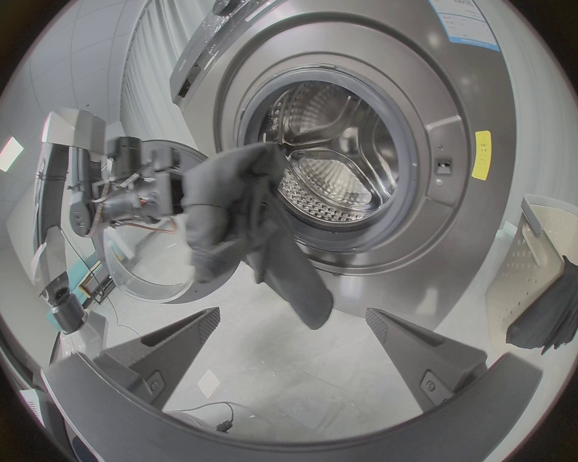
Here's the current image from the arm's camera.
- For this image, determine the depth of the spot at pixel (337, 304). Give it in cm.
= 46.0
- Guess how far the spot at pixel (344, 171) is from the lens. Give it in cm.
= 50.7
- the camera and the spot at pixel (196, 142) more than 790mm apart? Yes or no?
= No.
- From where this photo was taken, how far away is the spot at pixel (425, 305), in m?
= 0.259
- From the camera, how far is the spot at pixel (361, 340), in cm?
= 39.6
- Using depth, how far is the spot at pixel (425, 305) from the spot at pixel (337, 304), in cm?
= 26.0
